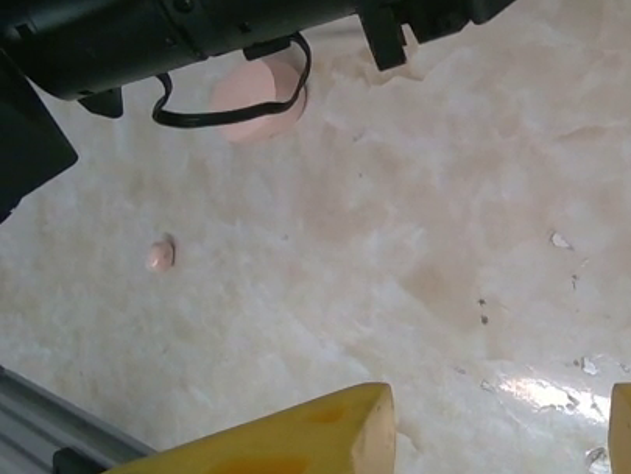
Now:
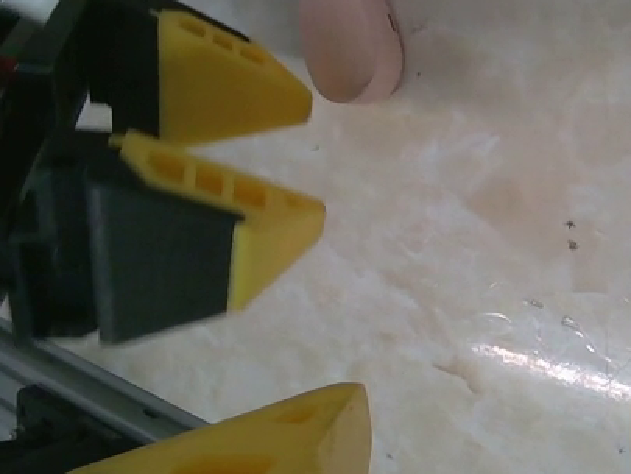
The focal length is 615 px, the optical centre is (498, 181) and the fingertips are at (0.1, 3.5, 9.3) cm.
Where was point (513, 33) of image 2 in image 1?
[429, 141]
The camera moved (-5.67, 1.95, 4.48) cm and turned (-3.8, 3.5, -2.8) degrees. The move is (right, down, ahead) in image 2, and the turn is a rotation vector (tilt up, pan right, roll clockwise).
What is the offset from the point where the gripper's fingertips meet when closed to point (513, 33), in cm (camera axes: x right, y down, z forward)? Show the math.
Match in image 1: (429, 141)
Lens distortion: small
Corrected for the turn = (429, 141) rotated by (3.8, -3.5, 2.8) degrees = (393, 95)
Shift in x = 393 − 513 = -120 px
Pixels from centre = 393 − 498 = -105 px
Depth = (focal length × move right − pixels from centre × move ahead) ÷ shift = (615 × (-5.67) − (-105) × 4.48) ÷ (-120) = (-3487.05 − (-470.4)) ÷ (-120) = -3016.65 ÷ (-120) = 25.1 cm
Right of the camera = (x − centre x) × depth ÷ focal length = (513 − 498) × 25.1 ÷ 615 = 0.6 cm
Down from the camera = (y − centre y) × depth ÷ focal length = (33 − 181) × 25.1 ÷ 615 = -6.0 cm
Offset = (right, down, depth) − fingertips = (0.6, -6.0, 25.1) − (0.1, 3.5, 9.3) = (0.5, -9.5, 15.8) cm
Between the fingers? no
